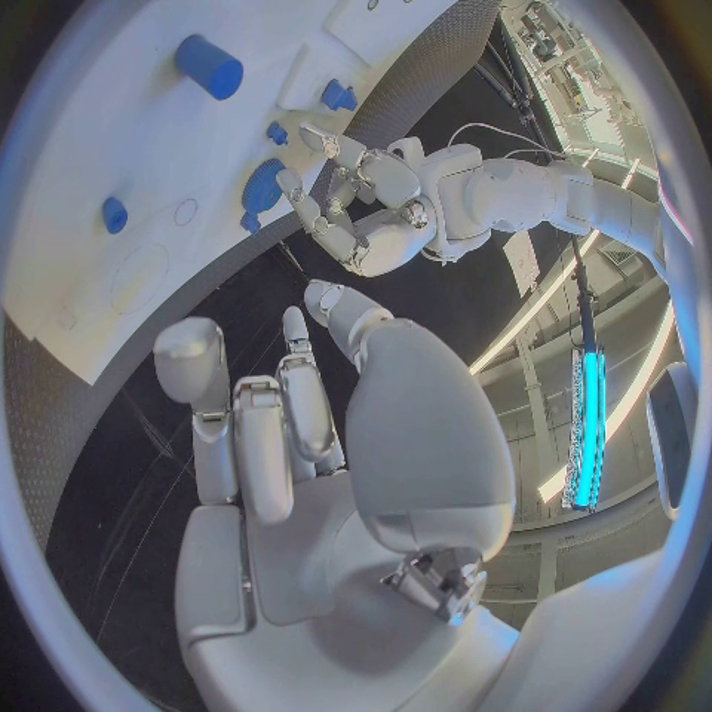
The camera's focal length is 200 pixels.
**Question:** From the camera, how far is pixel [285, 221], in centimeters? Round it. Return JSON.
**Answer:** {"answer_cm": 35}

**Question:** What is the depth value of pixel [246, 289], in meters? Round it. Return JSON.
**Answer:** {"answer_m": 0.78}

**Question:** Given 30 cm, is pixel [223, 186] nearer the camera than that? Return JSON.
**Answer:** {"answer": true}

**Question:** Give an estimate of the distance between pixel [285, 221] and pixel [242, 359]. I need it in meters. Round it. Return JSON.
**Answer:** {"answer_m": 0.55}

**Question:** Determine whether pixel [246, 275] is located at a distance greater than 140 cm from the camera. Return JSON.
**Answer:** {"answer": false}

